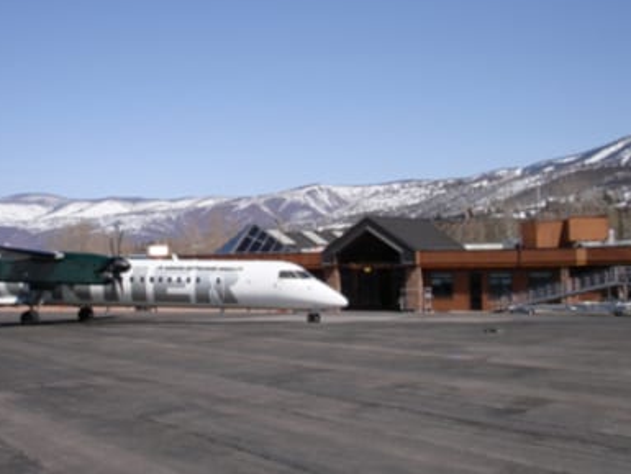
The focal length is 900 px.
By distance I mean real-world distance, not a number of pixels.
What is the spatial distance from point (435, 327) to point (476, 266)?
2497 centimetres

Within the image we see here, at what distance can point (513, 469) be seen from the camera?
10893 mm

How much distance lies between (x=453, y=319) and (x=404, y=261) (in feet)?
53.4

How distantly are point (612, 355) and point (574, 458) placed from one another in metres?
14.4

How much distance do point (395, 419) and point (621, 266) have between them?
50.4 m

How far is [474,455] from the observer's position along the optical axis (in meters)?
11.8

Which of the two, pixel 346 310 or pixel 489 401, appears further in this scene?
pixel 346 310

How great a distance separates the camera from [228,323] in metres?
42.7

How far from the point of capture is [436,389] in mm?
18138

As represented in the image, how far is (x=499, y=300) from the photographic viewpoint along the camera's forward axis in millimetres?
63745

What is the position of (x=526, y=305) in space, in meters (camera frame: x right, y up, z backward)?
(13.57, -4.44, -59.73)

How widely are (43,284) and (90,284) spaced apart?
105 inches

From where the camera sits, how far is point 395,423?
14.2 metres

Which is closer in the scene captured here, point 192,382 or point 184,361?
point 192,382

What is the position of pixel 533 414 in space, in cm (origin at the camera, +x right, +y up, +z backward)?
(351, -287, -1504)

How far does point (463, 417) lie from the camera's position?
48.3 feet

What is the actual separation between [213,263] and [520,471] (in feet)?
110

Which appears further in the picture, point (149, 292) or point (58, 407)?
point (149, 292)

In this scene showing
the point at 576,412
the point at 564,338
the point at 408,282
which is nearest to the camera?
the point at 576,412

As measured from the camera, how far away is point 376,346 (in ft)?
94.2

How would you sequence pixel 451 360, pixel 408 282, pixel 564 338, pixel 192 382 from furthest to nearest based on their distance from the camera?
pixel 408 282 > pixel 564 338 > pixel 451 360 > pixel 192 382

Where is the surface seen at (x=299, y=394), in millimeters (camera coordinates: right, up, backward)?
(-328, -3074, -17607)

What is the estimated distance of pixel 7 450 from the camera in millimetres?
12076
